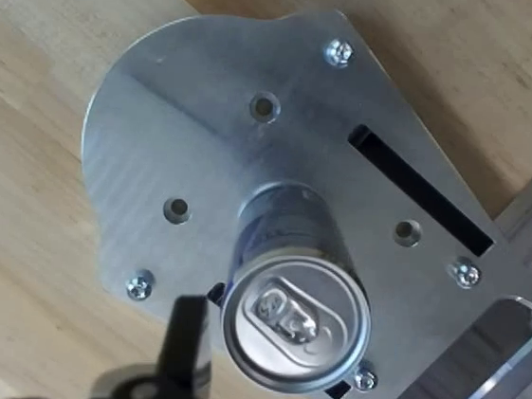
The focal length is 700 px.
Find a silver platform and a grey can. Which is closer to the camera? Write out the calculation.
Silver platform: at (163, 129), depth ≈ 34.8 cm
Grey can: at (299, 324), depth ≈ 24.1 cm
Depths: 24.1 < 34.8
Closer: grey can
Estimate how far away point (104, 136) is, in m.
0.349
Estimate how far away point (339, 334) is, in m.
0.243
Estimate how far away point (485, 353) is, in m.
0.382
